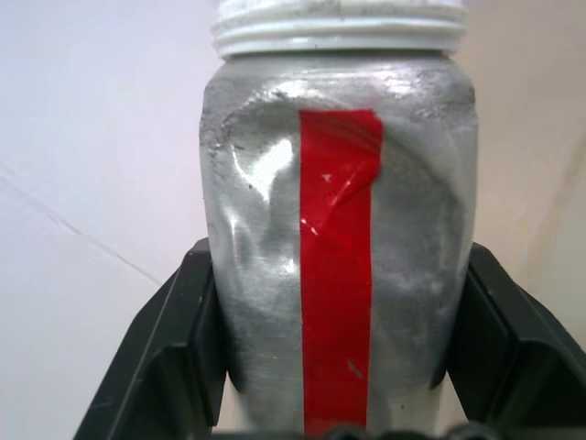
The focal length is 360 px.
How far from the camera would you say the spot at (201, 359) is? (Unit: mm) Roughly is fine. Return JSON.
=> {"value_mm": 61}
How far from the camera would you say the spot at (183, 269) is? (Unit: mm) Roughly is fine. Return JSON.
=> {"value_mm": 72}
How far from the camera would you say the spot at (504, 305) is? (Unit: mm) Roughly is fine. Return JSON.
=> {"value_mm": 62}
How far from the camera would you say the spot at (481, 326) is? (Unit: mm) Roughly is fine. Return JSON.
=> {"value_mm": 65}
